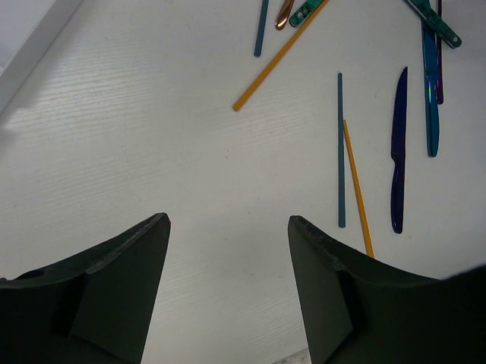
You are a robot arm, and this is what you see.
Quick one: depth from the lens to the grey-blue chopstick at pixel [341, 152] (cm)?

35.7 cm.

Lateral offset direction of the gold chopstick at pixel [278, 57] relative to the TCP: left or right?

Right.

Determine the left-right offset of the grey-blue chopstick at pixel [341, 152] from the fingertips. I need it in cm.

Right 12.7 cm.

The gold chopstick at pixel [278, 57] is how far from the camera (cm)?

32.6 cm.

